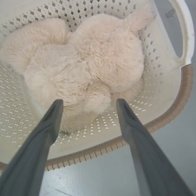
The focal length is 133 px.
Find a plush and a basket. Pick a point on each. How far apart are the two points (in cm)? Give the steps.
Plush: at (79, 68), depth ≈ 19.5 cm
Basket: at (2, 108), depth ≈ 22.6 cm
Difference in the image plane ≈ 14.9 cm
Depth difference = 22.6 - 19.5 = 3.1 cm
Straight-line distance = √(difference in the image plane² + depth difference²) = √(14.9² + 3.1²) = 15.2 cm
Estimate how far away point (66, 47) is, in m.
0.200
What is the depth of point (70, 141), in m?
0.202
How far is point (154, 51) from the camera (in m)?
0.211
